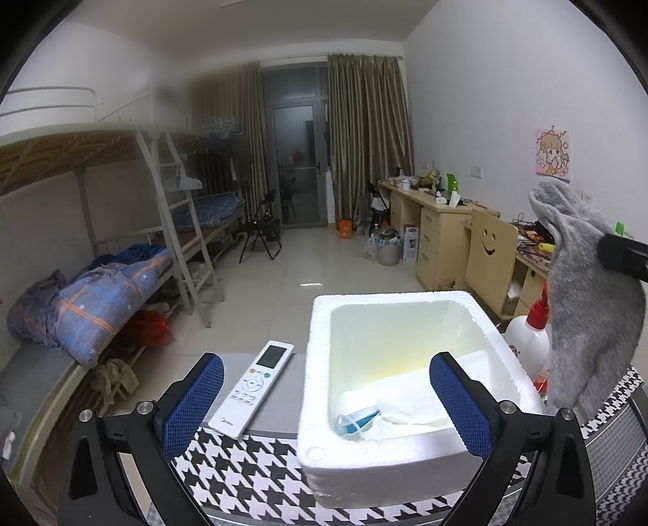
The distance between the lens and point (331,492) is 13.5 cm.
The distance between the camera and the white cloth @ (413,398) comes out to 20.9 cm.
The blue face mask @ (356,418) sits 23.6 cm from the camera.
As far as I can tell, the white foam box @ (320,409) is 14.1 cm from the camera.
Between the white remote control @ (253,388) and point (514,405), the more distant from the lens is the white remote control @ (253,388).
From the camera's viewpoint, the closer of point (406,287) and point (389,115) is point (406,287).
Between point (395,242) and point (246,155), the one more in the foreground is point (395,242).
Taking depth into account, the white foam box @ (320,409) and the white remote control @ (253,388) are 21.4 cm apart.
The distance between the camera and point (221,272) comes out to 252.0 cm.
